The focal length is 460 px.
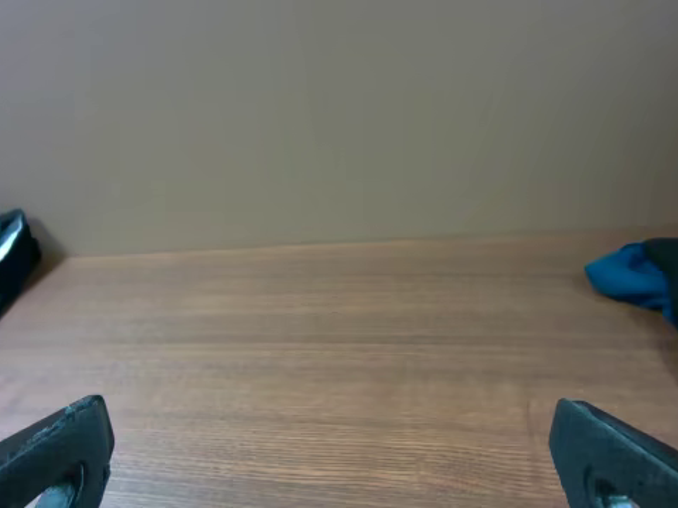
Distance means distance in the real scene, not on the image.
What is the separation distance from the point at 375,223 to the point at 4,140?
0.533 meters

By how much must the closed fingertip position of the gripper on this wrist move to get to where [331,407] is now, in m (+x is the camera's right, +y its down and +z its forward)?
(-0.006, 0.087, 0.269)

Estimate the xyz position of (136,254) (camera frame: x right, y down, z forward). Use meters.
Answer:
(-0.311, 0.001, 0.704)

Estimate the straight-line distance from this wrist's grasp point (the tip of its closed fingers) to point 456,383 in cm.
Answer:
29.9

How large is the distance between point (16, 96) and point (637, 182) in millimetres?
800

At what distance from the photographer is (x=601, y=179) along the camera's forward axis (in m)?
0.547

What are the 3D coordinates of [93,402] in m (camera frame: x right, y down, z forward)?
(-0.048, 0.029, 0.089)

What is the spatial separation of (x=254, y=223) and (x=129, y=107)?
219 mm

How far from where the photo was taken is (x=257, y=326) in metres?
0.482

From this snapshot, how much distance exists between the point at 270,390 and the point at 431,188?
0.330 m

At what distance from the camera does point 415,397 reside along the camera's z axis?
0.362 meters

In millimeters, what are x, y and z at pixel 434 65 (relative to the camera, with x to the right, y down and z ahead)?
(107, -211, 511)

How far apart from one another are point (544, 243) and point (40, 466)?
587 mm

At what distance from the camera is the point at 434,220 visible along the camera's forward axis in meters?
0.605

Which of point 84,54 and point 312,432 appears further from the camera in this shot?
point 84,54

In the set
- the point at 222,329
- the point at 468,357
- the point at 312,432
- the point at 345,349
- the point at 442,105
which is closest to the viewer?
the point at 312,432

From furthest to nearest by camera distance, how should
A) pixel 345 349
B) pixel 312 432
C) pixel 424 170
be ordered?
pixel 424 170
pixel 345 349
pixel 312 432

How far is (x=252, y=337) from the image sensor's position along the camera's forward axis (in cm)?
46.4

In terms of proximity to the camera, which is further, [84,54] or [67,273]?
[67,273]

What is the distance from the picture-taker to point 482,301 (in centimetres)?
47.4

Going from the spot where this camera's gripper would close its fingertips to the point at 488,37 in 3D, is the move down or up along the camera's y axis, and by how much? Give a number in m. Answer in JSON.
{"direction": "up", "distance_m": 0.268}

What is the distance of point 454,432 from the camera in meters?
0.325

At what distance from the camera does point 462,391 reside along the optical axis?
361 mm

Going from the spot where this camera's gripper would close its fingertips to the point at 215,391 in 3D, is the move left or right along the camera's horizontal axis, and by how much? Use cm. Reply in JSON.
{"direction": "left", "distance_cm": 10.7}

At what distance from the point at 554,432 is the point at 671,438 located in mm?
282

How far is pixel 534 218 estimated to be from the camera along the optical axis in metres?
0.584
